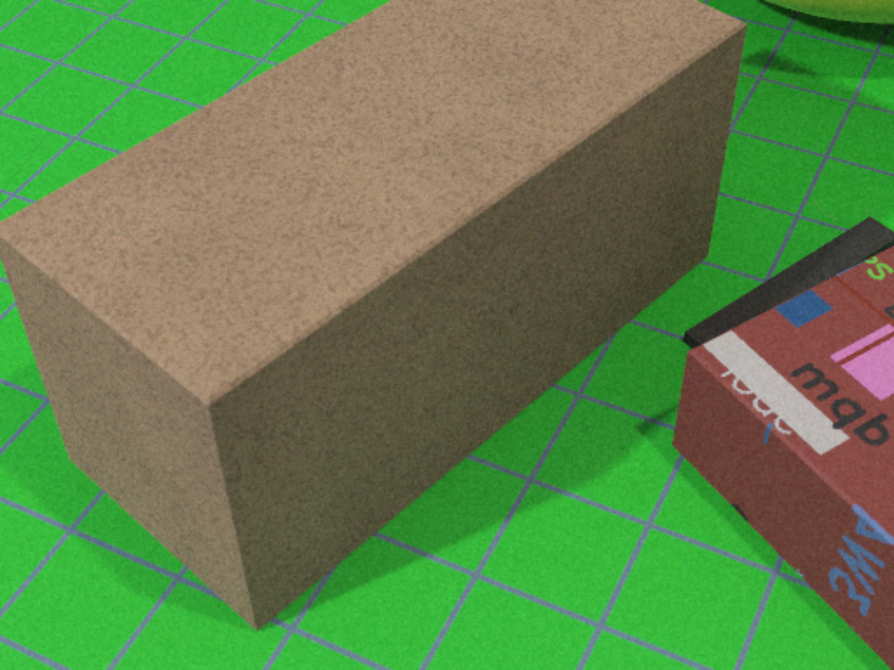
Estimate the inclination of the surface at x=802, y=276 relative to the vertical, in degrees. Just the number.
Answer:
90
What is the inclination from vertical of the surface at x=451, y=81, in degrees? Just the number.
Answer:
90
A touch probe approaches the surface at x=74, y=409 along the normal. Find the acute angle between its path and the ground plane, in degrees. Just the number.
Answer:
0
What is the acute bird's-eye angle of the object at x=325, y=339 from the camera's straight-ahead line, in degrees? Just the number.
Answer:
45
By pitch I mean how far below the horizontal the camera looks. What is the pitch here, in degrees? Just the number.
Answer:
46
